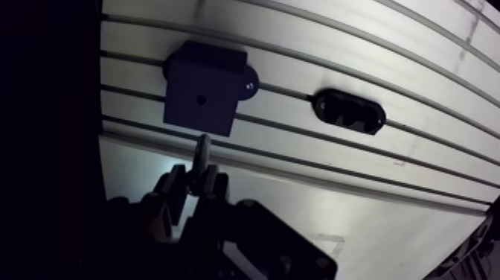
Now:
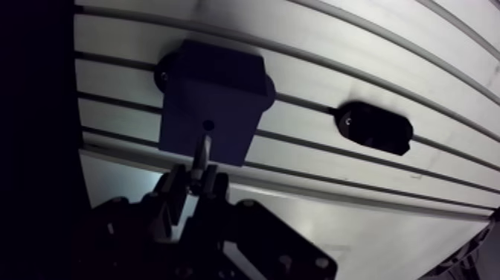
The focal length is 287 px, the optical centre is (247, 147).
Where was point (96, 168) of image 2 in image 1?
[112, 152]
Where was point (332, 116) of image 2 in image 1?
[309, 102]
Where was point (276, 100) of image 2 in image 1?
[260, 89]
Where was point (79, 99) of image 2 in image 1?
[102, 91]
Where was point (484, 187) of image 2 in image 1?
[475, 178]
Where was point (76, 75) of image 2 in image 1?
[100, 70]
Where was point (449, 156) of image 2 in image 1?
[429, 142]
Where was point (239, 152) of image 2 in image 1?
[226, 124]
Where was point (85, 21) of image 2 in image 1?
[110, 26]
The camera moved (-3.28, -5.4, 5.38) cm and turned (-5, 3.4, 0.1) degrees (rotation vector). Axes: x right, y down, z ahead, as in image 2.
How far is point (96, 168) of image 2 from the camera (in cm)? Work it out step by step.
In image 1: (112, 152)
Lens distortion: too large to triangulate
Depth: about 33.6 cm
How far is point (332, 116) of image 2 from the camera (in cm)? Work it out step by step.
In image 1: (309, 102)
Lens distortion: small
Without the rotation = (309, 102) rotated by (5, -3.4, -0.1) degrees = (292, 76)
Parallax in x = 292 - 332 = -40 px
Pixels from centre = 292 - 247 = 45 px
Depth = (focal length * move right - pixels from centre * move ahead) / parallax = (287 * (-3.28) - 45 * 5.38) / (-40) = (-941.36 - 242.1) / (-40) = -1183.46 / (-40) = 29.6 cm
